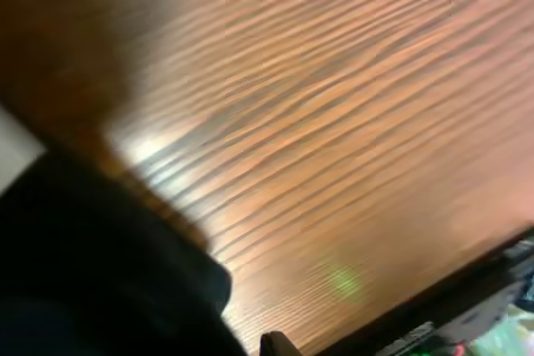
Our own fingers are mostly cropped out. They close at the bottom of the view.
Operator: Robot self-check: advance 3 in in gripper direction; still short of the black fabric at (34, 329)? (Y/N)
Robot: N
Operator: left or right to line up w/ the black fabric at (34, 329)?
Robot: left
